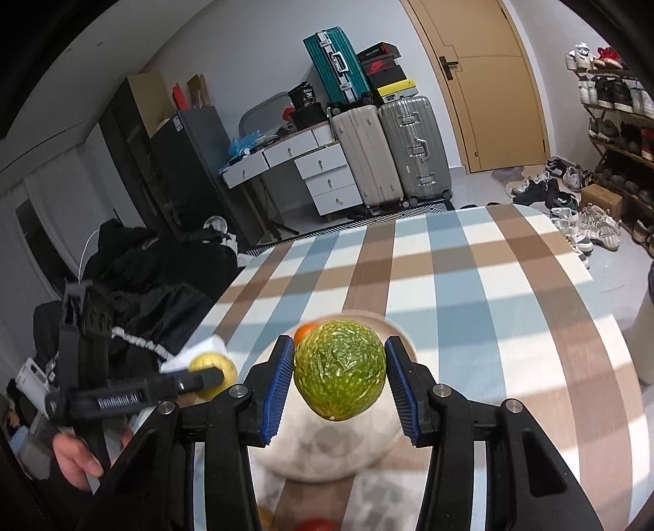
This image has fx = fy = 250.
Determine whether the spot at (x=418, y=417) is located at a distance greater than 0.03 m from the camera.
Yes.

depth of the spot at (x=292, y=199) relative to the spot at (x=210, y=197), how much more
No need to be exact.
0.4 m.

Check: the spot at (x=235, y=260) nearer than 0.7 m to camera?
No.

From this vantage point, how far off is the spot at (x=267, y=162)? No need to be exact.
1.9 m.

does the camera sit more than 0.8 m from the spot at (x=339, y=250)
No.

